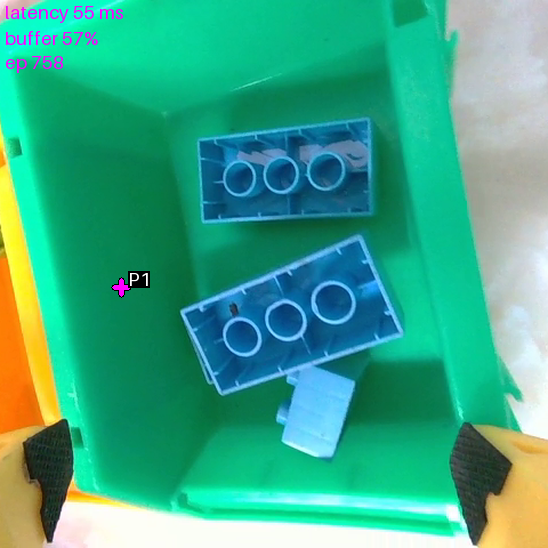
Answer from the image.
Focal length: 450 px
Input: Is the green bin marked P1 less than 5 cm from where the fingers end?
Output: Nope
